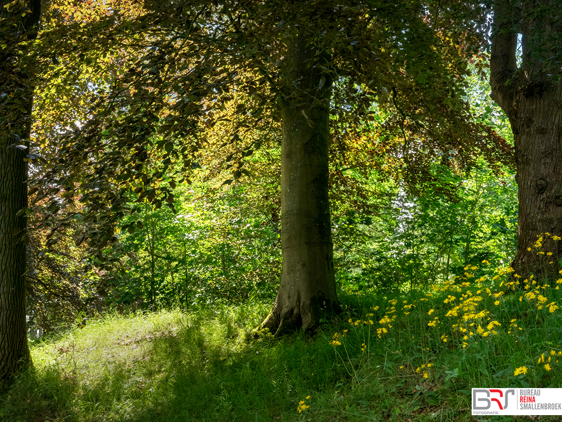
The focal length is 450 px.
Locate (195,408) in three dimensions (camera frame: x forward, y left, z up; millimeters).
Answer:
(4615, 884, -2036)

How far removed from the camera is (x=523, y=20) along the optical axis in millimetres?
4917

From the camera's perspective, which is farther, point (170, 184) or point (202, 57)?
point (202, 57)

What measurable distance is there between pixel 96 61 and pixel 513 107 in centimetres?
571

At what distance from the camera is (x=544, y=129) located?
508 centimetres

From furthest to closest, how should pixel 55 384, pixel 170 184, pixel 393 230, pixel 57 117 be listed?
1. pixel 393 230
2. pixel 57 117
3. pixel 55 384
4. pixel 170 184

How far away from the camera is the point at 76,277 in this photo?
9878 millimetres

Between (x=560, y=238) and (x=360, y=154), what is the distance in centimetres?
465

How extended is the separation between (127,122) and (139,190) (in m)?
0.69

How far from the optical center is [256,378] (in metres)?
4.73

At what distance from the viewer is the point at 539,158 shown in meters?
5.09

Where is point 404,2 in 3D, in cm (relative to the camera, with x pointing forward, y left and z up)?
(493, -137, 230)

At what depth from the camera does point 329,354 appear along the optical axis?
183 inches

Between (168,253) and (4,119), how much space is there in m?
5.99

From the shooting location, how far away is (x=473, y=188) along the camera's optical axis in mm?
11631

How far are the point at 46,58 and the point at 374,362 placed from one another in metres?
4.98

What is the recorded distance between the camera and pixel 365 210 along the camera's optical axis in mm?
8074

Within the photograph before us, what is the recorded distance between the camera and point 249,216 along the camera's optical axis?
908 cm

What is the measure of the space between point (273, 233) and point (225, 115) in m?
2.88

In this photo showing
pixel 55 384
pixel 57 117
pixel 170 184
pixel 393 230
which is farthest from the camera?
pixel 393 230

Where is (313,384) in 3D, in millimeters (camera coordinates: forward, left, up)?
(4329, -315, -1678)

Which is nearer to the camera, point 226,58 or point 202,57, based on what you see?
point 226,58
